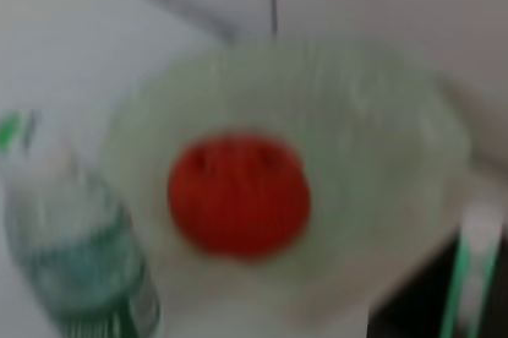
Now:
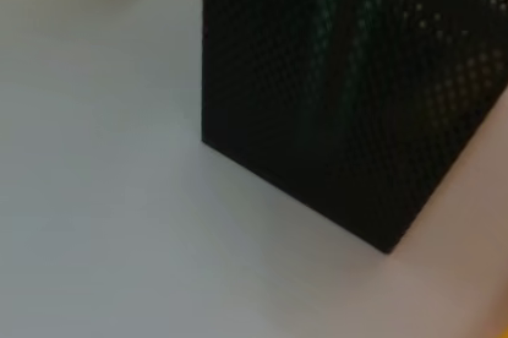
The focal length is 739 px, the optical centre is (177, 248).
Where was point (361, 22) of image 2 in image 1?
out of view
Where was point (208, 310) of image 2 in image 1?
out of view
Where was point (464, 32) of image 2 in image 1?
out of view
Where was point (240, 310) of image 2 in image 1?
out of view
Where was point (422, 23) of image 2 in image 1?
out of view
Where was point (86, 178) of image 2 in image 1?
out of view
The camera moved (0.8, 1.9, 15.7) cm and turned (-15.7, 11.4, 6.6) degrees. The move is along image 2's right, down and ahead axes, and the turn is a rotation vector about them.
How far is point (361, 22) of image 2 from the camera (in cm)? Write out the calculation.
In image 1: out of view, so can't triangulate
Depth ≈ 15.0 cm
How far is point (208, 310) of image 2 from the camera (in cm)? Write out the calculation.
In image 1: out of view, so can't triangulate
Depth ≈ 22.3 cm
